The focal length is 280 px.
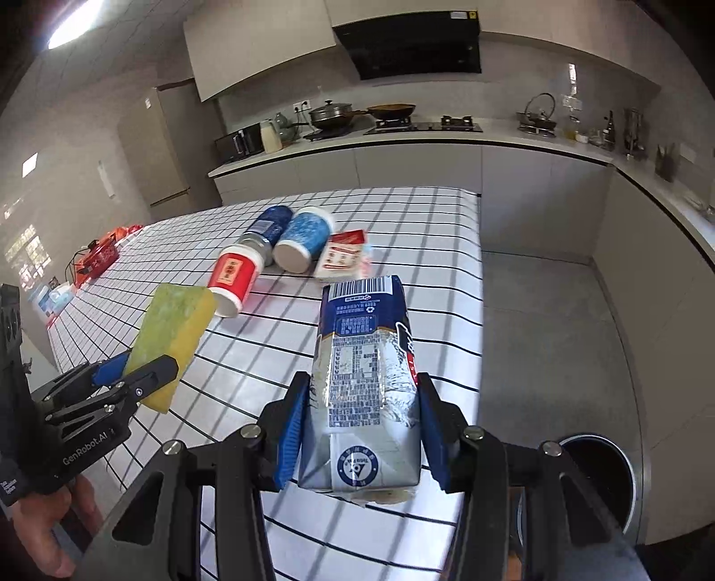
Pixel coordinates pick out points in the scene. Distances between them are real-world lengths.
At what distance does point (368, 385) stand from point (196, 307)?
148 mm

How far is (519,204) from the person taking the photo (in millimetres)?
1381

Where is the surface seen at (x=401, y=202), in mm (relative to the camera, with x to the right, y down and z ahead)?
(77, -198, 482)

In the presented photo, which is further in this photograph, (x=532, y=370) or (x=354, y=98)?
(x=354, y=98)

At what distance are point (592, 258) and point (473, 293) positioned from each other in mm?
1863

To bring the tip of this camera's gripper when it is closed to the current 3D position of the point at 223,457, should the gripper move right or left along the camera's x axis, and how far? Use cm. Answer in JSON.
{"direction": "left", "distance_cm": 3.9}

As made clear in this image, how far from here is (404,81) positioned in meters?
1.46

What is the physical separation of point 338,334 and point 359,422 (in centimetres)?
3.9

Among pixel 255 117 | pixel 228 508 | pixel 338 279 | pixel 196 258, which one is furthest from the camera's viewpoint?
pixel 255 117

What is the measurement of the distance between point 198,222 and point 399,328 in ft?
2.62

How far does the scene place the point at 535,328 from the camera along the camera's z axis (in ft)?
3.99

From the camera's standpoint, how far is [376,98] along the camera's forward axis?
5.296 feet

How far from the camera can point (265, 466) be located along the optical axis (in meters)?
0.06

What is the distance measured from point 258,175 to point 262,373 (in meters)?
2.00

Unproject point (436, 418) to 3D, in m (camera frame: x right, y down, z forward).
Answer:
(0.025, 0.036, 0.083)

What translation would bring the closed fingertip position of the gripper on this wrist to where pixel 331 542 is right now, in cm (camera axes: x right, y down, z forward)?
(-2.1, 12.5, 0.9)

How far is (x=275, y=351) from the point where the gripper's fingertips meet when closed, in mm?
172

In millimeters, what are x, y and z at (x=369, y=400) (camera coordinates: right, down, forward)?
(3, 34, 98)

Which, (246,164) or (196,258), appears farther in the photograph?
(246,164)

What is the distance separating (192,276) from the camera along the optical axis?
44.2 centimetres

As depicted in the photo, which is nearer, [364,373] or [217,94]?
[364,373]

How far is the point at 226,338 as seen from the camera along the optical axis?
304 mm

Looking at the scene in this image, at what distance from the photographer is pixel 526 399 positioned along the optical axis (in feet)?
3.20

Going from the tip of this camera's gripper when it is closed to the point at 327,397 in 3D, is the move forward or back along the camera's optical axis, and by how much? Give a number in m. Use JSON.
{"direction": "back", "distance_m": 0.028}

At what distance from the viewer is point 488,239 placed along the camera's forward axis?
1.65 metres

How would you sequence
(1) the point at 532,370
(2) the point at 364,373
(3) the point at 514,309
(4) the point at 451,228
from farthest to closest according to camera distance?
(3) the point at 514,309
(1) the point at 532,370
(4) the point at 451,228
(2) the point at 364,373

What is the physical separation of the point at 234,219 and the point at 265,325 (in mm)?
430
